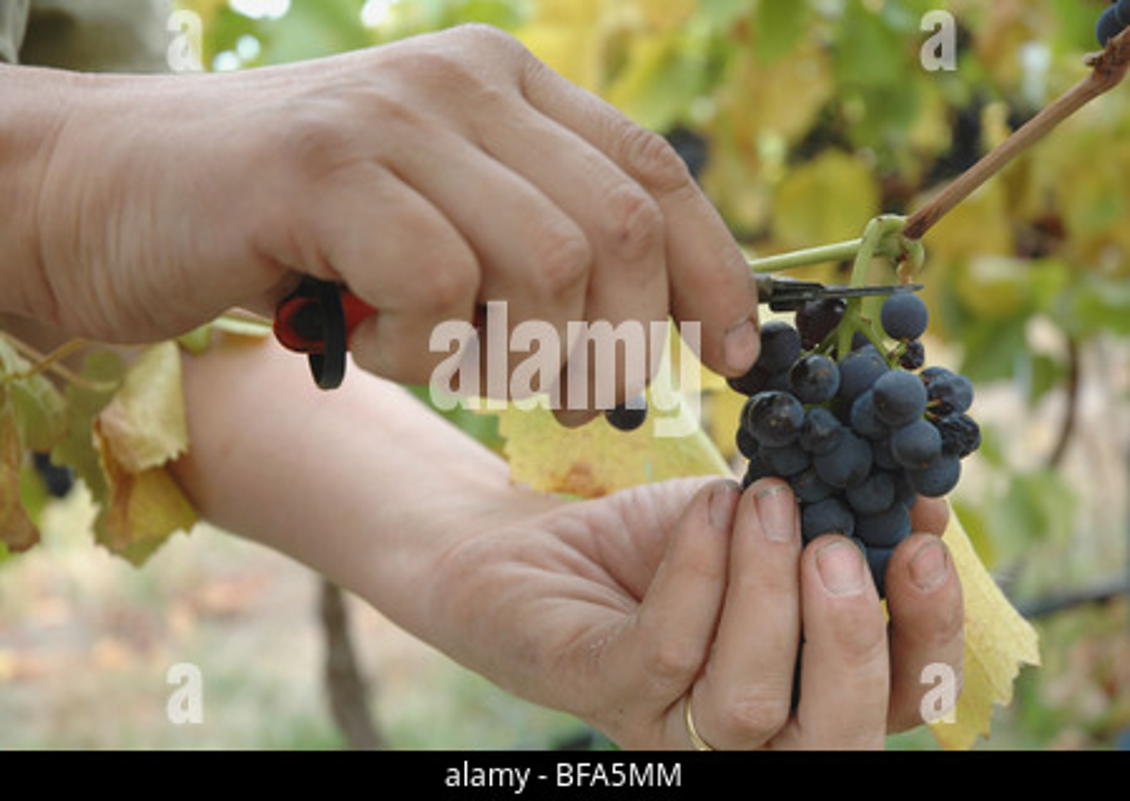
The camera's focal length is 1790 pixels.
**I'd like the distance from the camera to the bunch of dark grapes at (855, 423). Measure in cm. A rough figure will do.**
39 cm

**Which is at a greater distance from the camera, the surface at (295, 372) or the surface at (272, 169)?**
The surface at (295, 372)

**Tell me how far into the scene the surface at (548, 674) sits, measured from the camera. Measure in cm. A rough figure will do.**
45 cm

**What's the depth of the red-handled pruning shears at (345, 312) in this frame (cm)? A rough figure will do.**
37 cm

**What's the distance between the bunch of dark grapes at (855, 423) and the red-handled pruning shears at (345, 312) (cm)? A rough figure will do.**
11 cm

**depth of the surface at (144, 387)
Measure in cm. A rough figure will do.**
52 cm

